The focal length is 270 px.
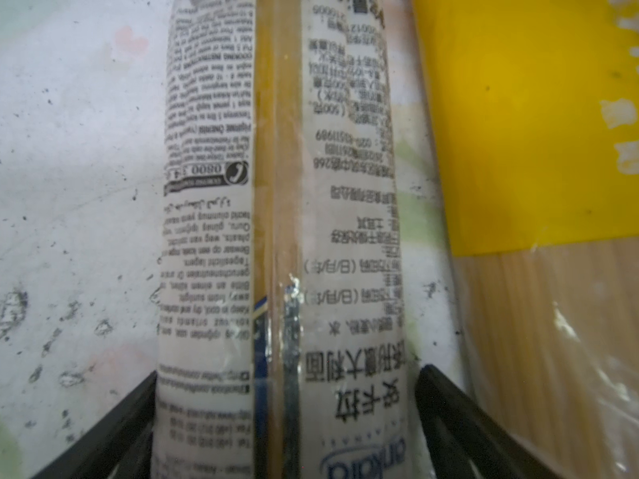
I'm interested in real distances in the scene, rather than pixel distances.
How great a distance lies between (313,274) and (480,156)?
0.215 feet

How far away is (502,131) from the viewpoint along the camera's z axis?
0.087 meters

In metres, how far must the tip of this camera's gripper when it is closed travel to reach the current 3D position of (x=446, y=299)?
0.064

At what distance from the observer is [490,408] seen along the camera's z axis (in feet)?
0.312

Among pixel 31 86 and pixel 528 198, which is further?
pixel 31 86

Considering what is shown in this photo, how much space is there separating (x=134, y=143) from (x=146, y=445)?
10.3cm

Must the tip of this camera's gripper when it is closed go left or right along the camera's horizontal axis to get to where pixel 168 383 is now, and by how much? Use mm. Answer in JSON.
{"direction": "left", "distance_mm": 33}

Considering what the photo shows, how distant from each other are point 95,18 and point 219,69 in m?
0.091

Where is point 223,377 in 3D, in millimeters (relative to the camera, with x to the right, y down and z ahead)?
(-25, 33, 69)

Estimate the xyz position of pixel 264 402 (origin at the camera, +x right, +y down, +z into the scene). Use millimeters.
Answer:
(-14, 39, 69)

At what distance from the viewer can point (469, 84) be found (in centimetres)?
9.2

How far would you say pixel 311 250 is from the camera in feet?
0.241

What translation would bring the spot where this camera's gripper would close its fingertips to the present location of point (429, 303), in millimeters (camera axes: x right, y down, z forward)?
(50, -25, 12)

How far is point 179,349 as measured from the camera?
0.236 feet

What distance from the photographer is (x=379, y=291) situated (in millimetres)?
80

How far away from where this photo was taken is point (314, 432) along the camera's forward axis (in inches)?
2.73

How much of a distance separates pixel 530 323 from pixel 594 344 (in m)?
0.013

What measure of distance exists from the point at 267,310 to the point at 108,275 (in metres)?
0.074

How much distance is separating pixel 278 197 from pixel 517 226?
2.80 inches

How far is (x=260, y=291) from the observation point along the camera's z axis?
7.1cm

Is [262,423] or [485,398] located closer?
[262,423]

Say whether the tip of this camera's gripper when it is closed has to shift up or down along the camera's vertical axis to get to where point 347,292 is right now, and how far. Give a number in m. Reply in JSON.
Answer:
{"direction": "up", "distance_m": 0.034}

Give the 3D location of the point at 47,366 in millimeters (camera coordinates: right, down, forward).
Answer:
(-101, 44, 93)

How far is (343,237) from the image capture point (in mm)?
77
